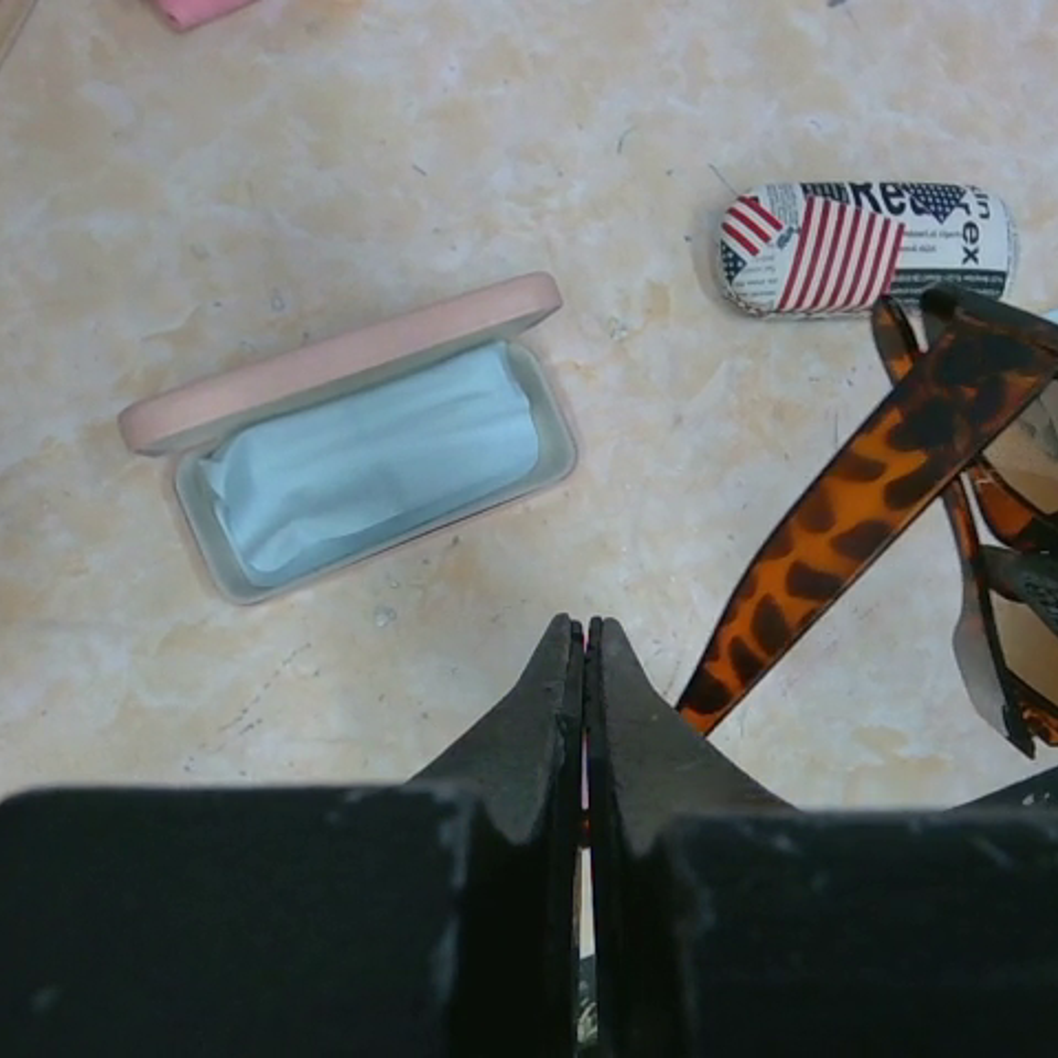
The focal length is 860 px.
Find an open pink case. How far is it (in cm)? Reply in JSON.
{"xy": [342, 364], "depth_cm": 29.5}
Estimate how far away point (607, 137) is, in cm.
42.3
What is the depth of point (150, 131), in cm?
37.3
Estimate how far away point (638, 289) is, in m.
0.416
